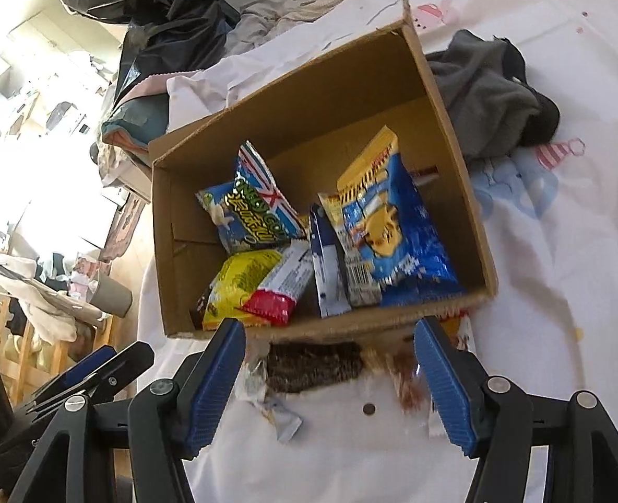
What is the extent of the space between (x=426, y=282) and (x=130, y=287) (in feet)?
6.44

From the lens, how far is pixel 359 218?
21.0 centimetres

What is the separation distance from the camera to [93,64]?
89.90 inches

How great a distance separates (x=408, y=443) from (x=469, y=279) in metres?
0.13

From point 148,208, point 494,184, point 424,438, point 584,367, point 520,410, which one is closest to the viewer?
point 520,410

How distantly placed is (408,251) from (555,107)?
19.2 cm

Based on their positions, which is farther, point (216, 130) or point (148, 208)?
point (148, 208)

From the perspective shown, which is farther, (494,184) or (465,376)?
(494,184)

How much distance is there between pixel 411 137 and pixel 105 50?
379.2 centimetres

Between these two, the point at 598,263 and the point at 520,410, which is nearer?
the point at 520,410

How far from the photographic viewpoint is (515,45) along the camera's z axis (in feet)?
0.89

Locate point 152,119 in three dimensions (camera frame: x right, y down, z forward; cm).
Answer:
(-33.3, -27.0, 57.8)

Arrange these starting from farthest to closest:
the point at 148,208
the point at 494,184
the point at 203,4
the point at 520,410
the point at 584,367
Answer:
the point at 148,208
the point at 203,4
the point at 494,184
the point at 584,367
the point at 520,410

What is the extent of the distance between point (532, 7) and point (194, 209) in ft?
1.75

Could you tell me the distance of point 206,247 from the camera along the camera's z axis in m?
0.35

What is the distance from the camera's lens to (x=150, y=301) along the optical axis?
18.22 inches

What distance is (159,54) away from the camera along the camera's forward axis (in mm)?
635

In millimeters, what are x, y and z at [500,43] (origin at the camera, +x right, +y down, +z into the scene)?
(189, -208, 229)

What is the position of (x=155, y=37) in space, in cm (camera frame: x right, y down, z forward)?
(-44.6, -59.2, 68.1)

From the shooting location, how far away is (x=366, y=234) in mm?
204

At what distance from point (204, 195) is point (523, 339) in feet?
1.06

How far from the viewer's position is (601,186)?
0.578ft

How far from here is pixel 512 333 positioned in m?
0.19
